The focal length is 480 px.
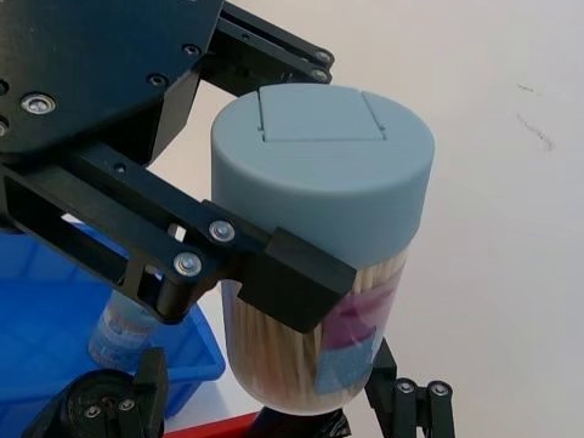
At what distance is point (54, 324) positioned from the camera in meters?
0.40

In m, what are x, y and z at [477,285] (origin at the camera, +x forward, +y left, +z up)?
(0.386, -0.144, -0.052)

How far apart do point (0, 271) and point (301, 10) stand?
1.360ft

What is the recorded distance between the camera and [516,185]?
0.37m

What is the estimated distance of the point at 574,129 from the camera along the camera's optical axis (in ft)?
1.15

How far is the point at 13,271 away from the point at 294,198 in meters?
0.41

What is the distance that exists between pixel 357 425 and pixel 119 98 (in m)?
0.41

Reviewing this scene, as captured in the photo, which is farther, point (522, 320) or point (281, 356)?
point (522, 320)

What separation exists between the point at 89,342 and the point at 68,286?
0.229ft

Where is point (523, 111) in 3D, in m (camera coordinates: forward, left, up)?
(0.374, -0.176, 0.083)

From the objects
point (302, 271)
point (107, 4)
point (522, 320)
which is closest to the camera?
point (302, 271)

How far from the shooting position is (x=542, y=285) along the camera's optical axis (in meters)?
0.35

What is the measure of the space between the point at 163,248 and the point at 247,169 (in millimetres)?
24

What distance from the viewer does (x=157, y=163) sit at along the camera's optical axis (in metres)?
0.71

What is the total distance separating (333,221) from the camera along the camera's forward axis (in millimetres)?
94

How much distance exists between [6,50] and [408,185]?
0.09m

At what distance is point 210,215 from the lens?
89mm

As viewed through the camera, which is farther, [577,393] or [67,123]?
[577,393]

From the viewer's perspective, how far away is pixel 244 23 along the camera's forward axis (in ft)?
0.49

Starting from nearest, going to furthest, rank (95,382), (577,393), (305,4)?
1. (95,382)
2. (577,393)
3. (305,4)

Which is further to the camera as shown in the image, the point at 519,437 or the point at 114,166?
the point at 519,437

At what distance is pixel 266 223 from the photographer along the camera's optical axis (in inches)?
3.79

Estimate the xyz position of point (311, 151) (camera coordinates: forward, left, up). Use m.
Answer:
(0.099, -0.004, 0.014)
